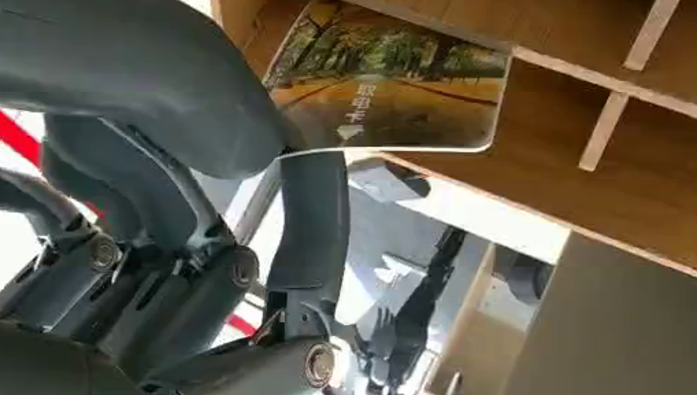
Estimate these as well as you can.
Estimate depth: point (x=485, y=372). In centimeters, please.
Approx. 260.5 cm

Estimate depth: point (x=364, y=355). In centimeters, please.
Approx. 187.4 cm

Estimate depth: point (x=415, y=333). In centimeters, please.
Approx. 208.9 cm

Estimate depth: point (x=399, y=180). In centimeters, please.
Approx. 50.6 cm

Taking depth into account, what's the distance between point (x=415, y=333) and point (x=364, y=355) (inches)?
Approx. 11.1 in

